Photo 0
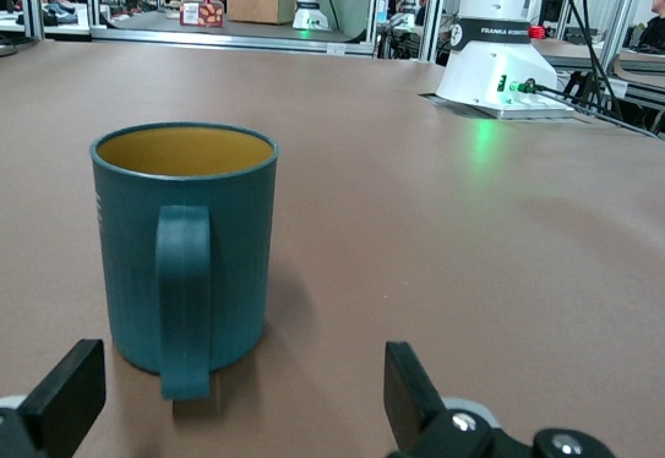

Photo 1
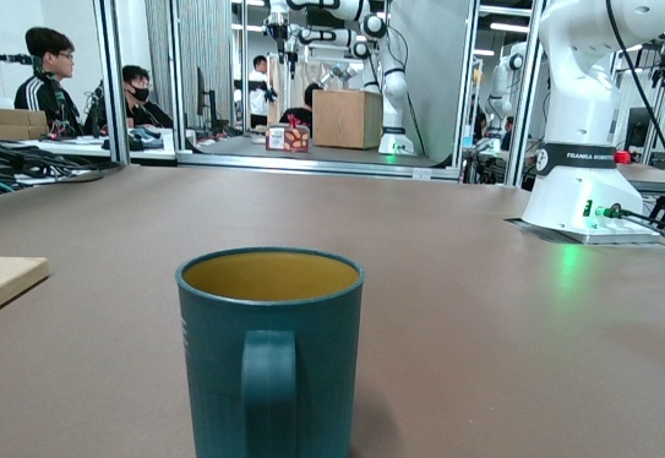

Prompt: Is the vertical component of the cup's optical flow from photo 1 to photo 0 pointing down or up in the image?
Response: up

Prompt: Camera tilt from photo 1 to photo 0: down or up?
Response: down

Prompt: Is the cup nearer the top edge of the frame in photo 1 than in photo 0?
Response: no

